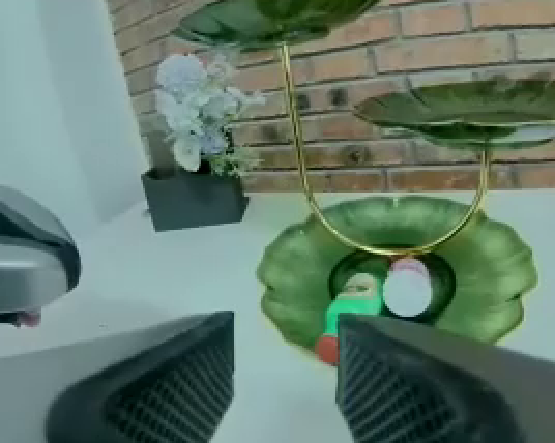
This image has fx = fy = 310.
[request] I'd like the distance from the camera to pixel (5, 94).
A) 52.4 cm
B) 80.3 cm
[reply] A
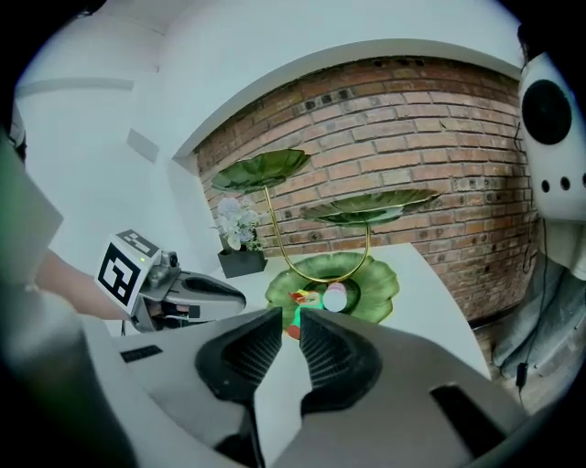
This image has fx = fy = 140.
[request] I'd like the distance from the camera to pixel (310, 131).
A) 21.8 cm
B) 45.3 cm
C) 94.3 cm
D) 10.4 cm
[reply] B
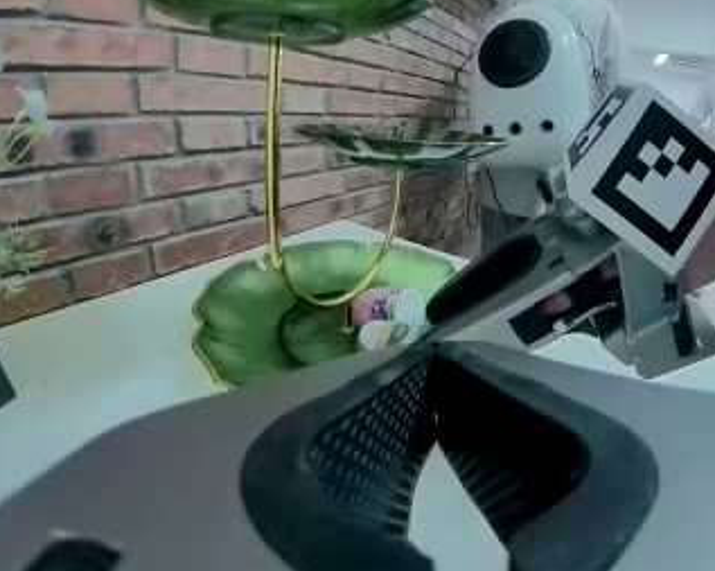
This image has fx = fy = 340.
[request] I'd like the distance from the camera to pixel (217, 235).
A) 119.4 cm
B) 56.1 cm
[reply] B
